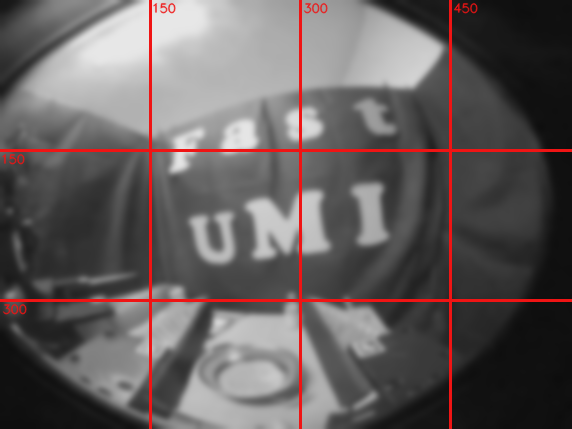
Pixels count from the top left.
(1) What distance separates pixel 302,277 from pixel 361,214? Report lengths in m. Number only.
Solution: 0.417
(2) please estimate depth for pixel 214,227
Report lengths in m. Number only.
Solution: 0.896
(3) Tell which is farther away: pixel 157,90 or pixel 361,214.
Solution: pixel 157,90
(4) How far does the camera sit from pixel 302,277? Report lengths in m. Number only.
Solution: 0.825
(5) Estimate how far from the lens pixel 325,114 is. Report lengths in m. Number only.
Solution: 0.849
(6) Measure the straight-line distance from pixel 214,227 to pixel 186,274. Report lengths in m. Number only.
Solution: 0.366
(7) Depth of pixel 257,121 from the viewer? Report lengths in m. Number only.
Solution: 0.894
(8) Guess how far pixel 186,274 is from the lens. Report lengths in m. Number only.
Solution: 0.909
